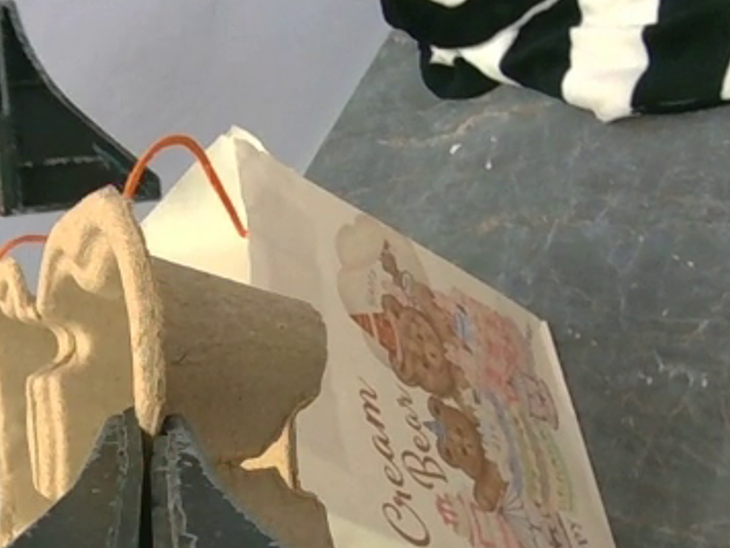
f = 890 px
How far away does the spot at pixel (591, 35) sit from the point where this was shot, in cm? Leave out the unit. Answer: 69.9
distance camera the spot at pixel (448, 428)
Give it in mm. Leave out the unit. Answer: 465
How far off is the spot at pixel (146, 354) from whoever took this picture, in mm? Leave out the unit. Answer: 141
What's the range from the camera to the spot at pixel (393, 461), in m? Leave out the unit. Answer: 0.411
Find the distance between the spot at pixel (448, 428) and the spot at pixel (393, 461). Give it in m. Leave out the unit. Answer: 0.061
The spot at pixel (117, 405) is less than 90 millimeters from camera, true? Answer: no
